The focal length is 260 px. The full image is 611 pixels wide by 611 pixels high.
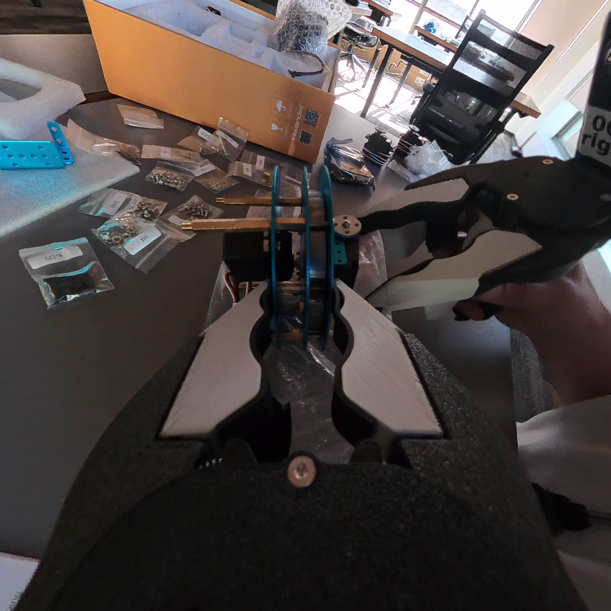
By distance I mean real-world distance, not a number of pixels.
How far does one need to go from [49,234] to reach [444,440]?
0.947 feet

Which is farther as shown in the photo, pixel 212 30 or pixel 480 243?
pixel 212 30

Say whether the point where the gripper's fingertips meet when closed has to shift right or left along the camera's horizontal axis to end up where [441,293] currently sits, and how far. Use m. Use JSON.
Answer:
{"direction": "right", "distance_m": 0.076}

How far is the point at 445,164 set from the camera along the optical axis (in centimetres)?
49.4

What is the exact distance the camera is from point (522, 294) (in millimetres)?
183

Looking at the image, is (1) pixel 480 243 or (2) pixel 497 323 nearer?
(1) pixel 480 243

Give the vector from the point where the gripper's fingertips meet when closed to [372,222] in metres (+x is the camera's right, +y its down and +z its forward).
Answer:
(0.049, -0.046, 0.034)

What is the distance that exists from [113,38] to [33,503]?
445 mm

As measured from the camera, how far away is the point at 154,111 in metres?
0.340

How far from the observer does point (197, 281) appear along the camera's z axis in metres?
0.219

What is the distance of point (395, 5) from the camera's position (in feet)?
12.979

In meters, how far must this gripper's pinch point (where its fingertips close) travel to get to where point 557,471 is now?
0.250

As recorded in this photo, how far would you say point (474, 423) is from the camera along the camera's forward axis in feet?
0.212

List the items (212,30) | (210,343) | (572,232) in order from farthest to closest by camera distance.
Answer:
1. (212,30)
2. (572,232)
3. (210,343)

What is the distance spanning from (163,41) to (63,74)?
15.5 centimetres

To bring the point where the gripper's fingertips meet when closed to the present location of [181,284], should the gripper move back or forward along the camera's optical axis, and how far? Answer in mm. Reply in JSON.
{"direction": "forward", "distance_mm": 59}

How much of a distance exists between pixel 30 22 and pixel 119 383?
3.305m

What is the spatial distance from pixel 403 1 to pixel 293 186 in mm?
5992

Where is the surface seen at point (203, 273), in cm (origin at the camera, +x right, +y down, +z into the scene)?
(-8.9, -2.8, 22.5)

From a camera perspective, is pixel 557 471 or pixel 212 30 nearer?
pixel 557 471

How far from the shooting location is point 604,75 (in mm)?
124

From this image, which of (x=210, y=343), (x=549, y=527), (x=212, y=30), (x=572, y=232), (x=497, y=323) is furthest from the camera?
(x=212, y=30)

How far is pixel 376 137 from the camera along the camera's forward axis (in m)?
0.428

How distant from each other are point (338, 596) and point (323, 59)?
633 mm

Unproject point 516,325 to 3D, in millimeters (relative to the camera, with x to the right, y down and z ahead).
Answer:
(183, 17, 222)

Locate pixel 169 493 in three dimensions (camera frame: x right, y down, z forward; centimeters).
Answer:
(-2.6, 3.5, 4.8)

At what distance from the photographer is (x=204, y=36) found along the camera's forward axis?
36.4 cm
